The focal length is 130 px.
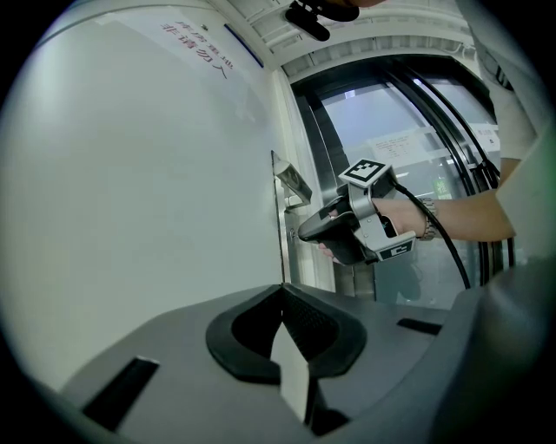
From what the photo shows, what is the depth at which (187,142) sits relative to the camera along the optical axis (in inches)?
4.35

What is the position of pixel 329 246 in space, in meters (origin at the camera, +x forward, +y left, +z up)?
(0.215, -0.089, -0.044)

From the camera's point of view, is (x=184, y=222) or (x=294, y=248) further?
(x=294, y=248)

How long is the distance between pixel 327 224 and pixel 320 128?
0.94 metres

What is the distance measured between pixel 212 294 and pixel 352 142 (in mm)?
968

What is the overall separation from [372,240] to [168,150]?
0.24 metres

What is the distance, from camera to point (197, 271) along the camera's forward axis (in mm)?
102

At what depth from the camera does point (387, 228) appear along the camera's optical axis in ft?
0.47

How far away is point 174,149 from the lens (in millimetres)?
97

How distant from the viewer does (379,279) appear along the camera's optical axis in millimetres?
522

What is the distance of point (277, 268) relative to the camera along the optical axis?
21.7 cm

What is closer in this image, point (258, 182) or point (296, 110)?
point (258, 182)

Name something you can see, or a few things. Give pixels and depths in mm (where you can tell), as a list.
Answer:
- handle (294, 183): 187 mm
- black cable (450, 247)
- plain white wall panel (148, 174)

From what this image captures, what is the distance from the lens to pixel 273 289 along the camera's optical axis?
0.310 feet

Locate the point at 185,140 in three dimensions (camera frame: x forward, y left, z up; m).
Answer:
(0.108, 0.098, 0.087)

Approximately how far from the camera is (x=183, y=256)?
0.10 m

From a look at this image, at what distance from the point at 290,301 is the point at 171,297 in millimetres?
92

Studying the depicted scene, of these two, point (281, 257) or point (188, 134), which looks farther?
point (281, 257)
